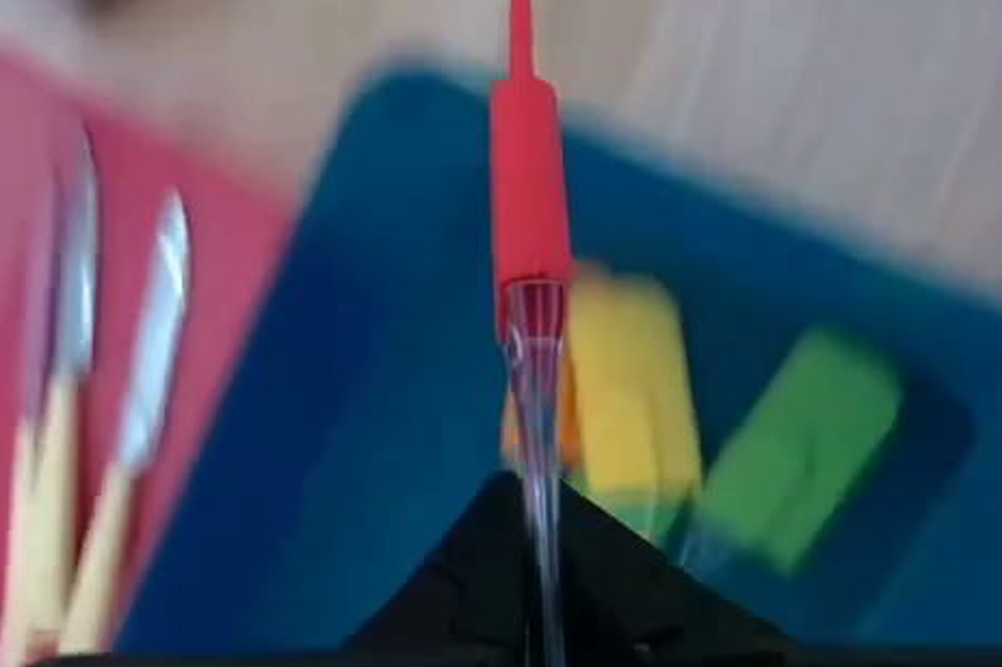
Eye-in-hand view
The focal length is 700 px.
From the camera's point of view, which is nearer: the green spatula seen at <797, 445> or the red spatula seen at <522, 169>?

The red spatula

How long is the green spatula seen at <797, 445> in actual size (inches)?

2.6 inches

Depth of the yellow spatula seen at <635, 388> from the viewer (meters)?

0.188 meters

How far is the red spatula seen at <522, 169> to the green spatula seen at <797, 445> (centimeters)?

13.6 centimeters

